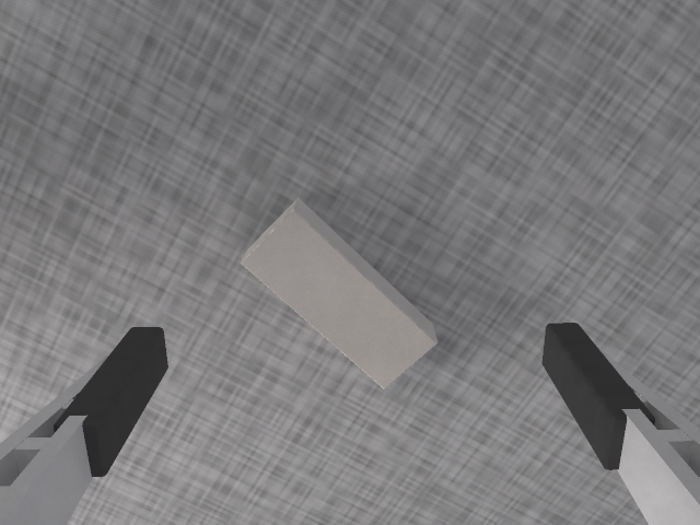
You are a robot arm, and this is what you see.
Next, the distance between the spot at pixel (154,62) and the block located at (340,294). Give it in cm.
9 cm
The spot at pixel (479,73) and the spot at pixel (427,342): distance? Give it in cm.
8 cm
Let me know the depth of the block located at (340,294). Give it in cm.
19 cm
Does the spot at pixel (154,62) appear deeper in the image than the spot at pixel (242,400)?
no
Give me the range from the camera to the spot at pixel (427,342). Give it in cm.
19 cm
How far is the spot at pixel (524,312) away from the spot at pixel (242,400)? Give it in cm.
10 cm
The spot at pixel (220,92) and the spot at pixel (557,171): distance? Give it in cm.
11 cm
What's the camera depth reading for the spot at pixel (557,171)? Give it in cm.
19 cm
